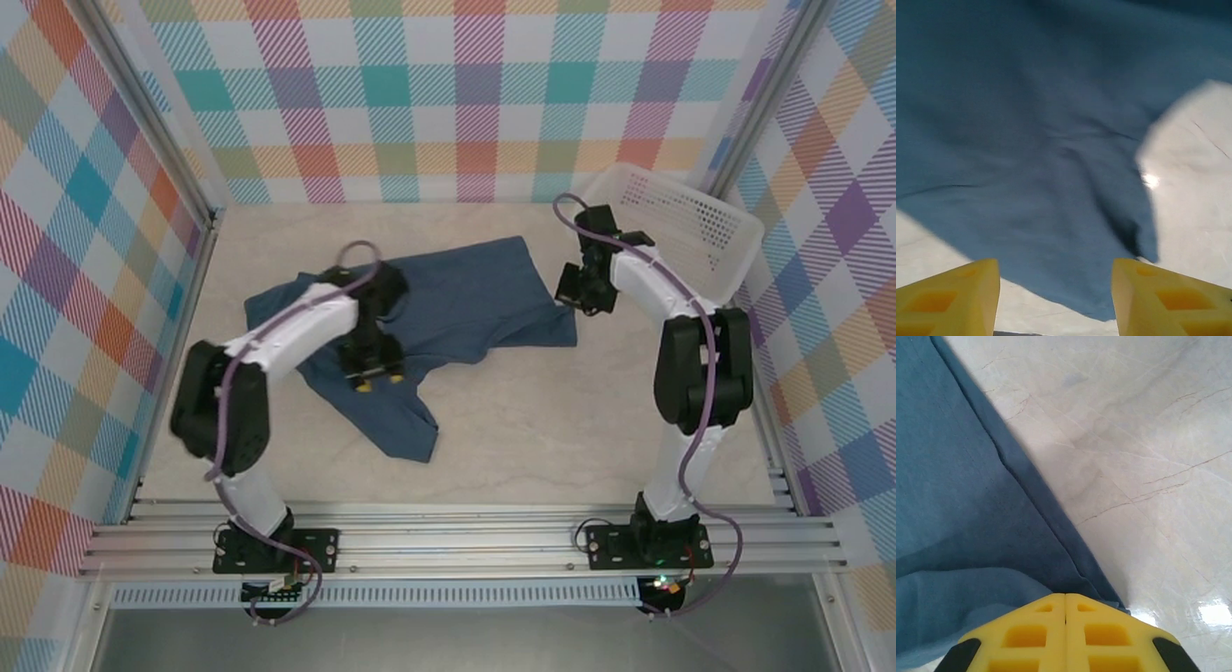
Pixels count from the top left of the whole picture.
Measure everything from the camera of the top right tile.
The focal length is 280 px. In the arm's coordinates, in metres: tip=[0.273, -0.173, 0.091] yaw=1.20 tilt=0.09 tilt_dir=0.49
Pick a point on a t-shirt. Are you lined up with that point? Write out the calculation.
T-shirt: at (1015, 126)
Going straight down, the gripper lands at: (1044, 165)
Offset right in the image ~ -0.015 m
Offset up in the image ~ 0.025 m
Image right, in the arm's axes = (cos(yaw), sin(yaw)) = (cos(1.20), sin(1.20)) = (0.362, 0.932)
Image up, in the arm's axes = (-sin(yaw), cos(yaw)) = (-0.932, 0.362)
Move = offset right * image right + offset up * image up = -0.015 * (0.362, 0.932) + 0.025 * (-0.932, 0.362) = (-0.029, -0.005) m
Goal = tip + move = (0.273, -0.173) + (-0.029, -0.005) = (0.244, -0.178) m
Distance to move = sqrt((-0.029)**2 + (-0.005)**2) = 0.029 m
Lined up (within 0.02 m)? 0.029 >= 0.02, so no
